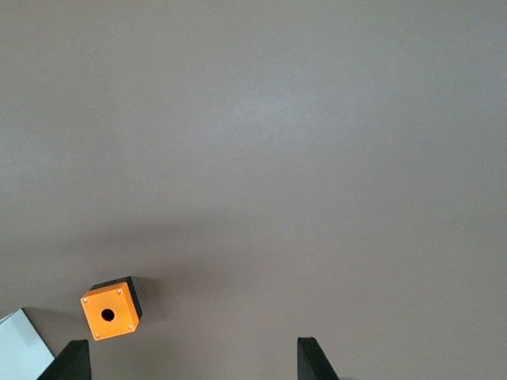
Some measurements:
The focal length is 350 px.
Please report the distance between the fingertips and the orange box at (110, 304). Use inches.
Answer:
17.6 inches
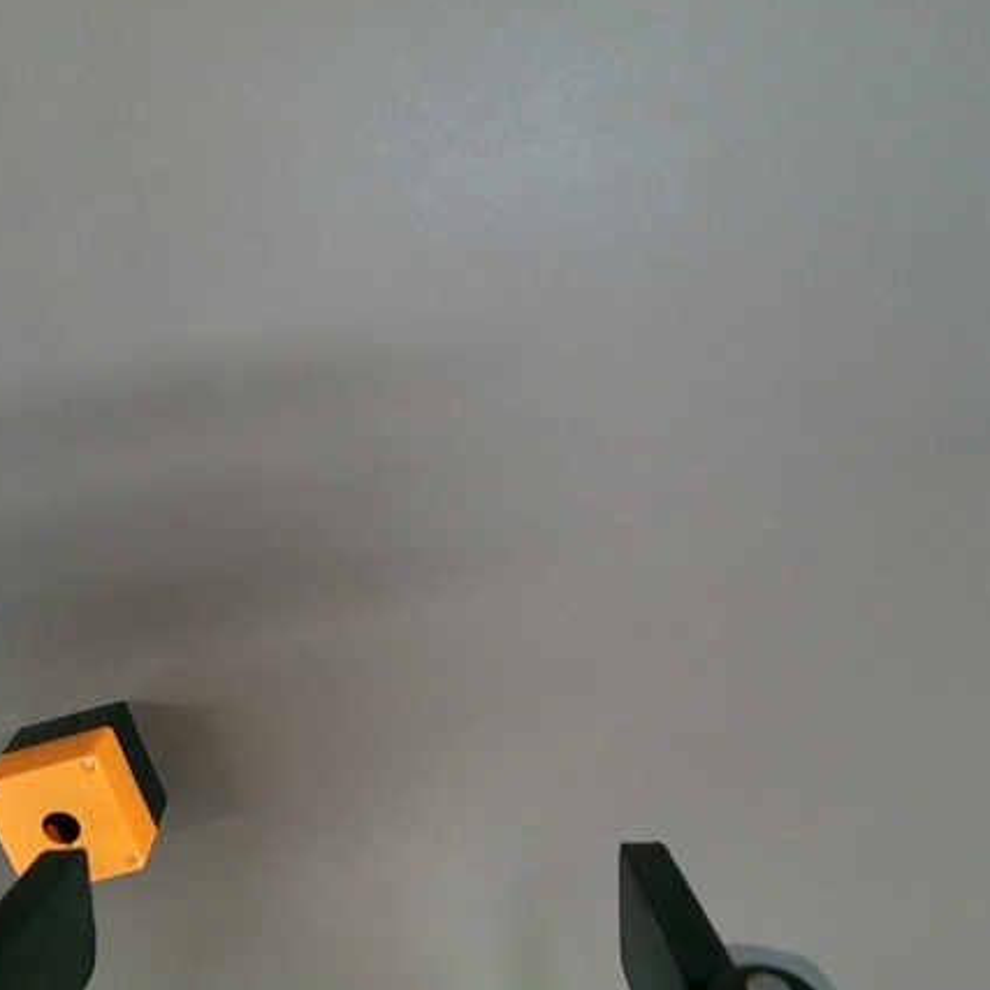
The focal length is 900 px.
Please report the distance between the fingertips and the orange box at (73, 784). Use inches.
Answer:
15.0 inches
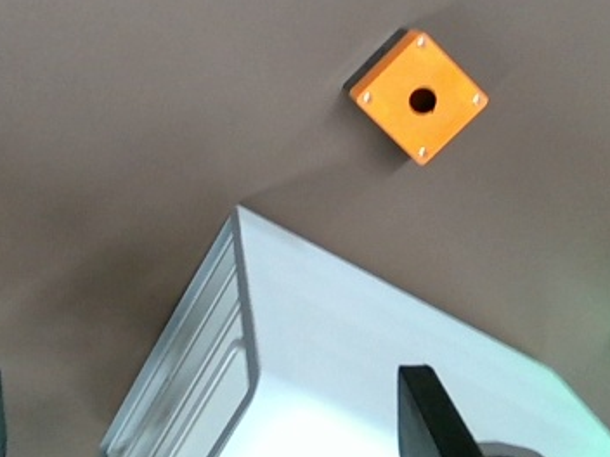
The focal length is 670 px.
Please report the distance between the fingertips and the orange box at (411, 89). Use inches.
Answer:
15.3 inches
